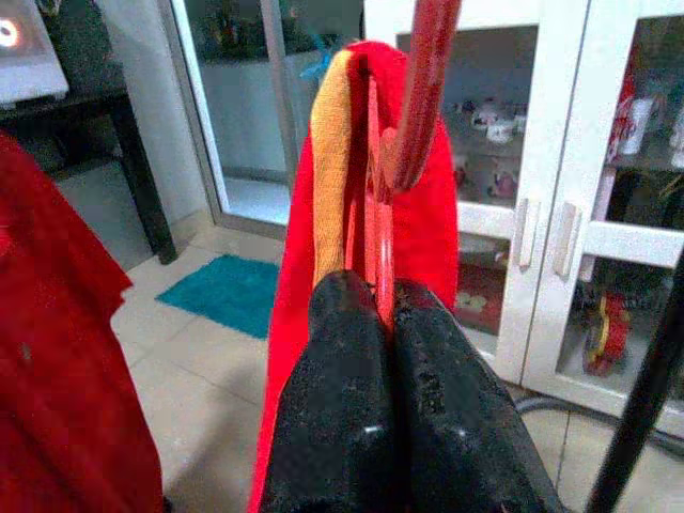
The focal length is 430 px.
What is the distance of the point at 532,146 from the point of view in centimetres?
70.1

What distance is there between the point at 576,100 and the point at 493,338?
48.9 centimetres

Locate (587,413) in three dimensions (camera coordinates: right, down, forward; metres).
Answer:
(0.488, 0.320, 0.853)

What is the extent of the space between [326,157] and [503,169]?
0.72 m

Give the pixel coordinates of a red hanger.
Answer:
(422, 96)

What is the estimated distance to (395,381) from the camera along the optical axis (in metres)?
0.07

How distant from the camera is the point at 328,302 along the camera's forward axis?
7.9 cm

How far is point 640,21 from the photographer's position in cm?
56.7

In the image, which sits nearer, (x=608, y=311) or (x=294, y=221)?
(x=294, y=221)

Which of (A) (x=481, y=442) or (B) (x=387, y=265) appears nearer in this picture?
(A) (x=481, y=442)

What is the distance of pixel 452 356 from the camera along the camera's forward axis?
0.218 ft

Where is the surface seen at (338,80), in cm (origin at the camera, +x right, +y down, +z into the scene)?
(-0.1, -5.5, 13.8)

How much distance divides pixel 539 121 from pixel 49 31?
1.31 metres

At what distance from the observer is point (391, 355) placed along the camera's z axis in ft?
0.24

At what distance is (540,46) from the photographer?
2.033 ft

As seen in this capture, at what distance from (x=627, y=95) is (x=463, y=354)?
0.71 m

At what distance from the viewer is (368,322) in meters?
0.07

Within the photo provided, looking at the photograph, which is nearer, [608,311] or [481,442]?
[481,442]
